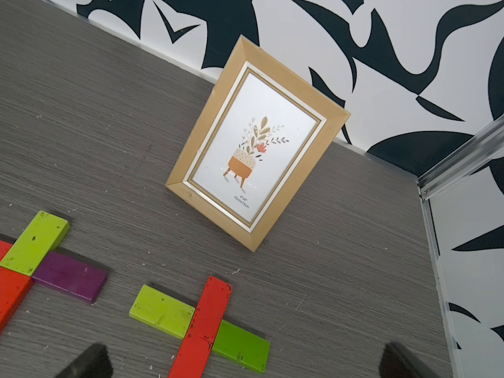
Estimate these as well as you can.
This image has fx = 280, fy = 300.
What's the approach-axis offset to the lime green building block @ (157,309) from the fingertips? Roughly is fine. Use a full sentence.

Ignoring sideways offset, the lime green building block @ (157,309) is ahead of the fingertips along the gripper's axis by 6 in.

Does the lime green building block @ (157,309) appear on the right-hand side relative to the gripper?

No

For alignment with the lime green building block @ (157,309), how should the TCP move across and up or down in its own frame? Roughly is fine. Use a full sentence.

The in-plane displacement from the gripper axis to the lime green building block @ (157,309) amounts to 4 in to the left and 5 in down.

